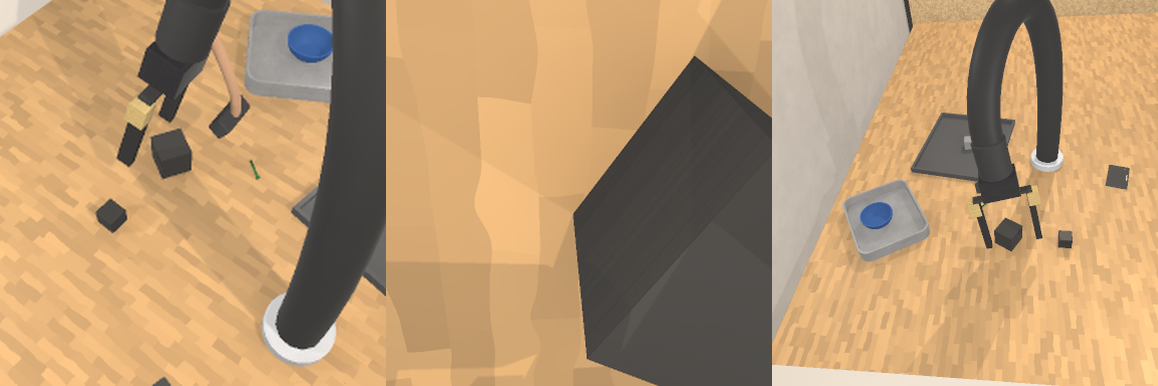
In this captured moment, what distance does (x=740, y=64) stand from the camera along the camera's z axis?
109mm

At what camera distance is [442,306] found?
5.40 inches

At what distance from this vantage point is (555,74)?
108 mm

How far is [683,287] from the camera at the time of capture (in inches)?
3.08

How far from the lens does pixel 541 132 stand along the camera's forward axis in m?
0.115

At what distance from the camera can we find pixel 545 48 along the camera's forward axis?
10.6 cm

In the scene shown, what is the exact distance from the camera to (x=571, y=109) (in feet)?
0.368

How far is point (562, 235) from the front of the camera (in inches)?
5.05
